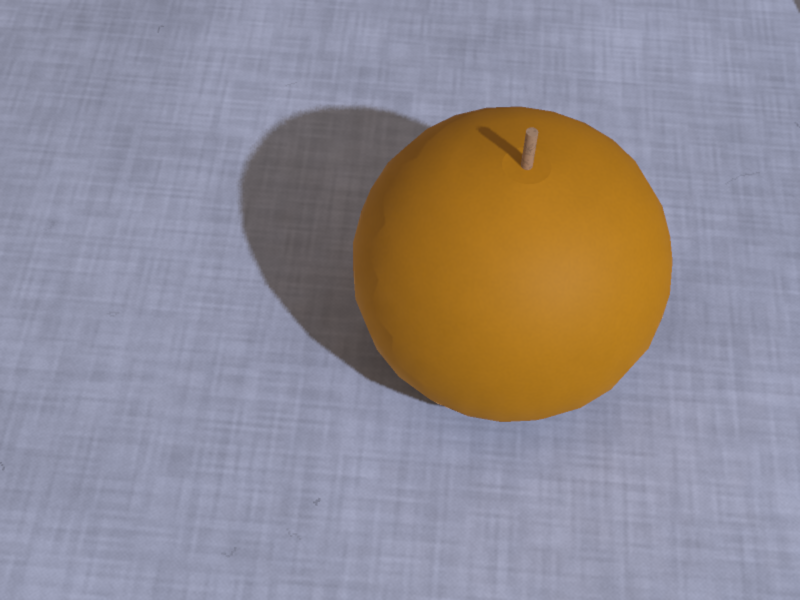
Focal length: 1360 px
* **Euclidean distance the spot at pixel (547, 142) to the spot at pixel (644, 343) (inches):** 1.9
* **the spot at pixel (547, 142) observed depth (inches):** 11.5
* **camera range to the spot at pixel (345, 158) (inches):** 14.8
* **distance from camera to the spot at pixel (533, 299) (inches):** 11.0
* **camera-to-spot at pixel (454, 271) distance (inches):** 11.1
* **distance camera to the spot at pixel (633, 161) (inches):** 12.0
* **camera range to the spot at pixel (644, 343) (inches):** 11.8
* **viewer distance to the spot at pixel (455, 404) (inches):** 11.9
